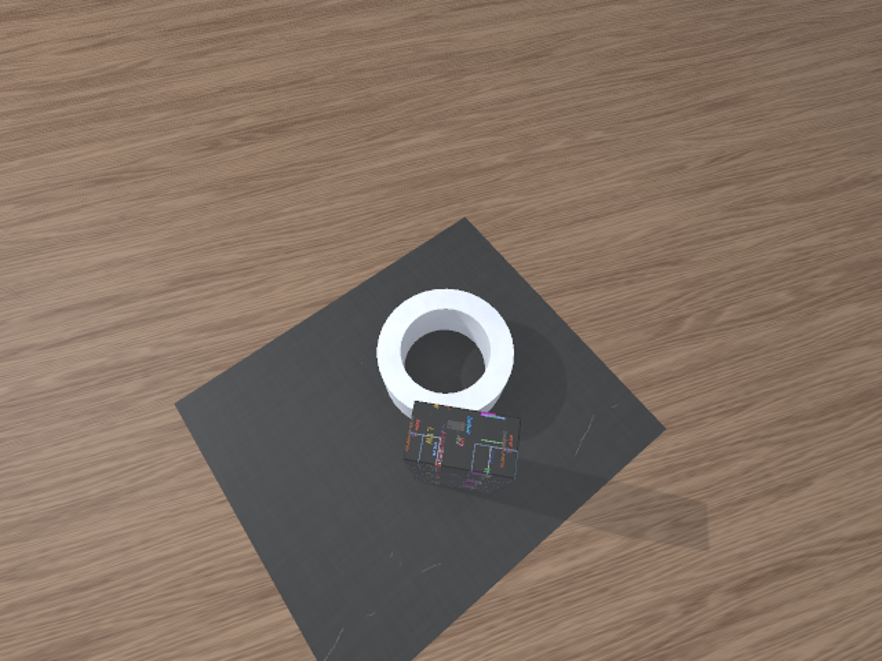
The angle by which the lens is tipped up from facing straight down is 23°.
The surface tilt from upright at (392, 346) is 90°.
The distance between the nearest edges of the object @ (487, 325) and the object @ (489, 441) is 1.2 cm.
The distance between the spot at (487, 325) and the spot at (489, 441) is 14.9 cm.
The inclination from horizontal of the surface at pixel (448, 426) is 0°.
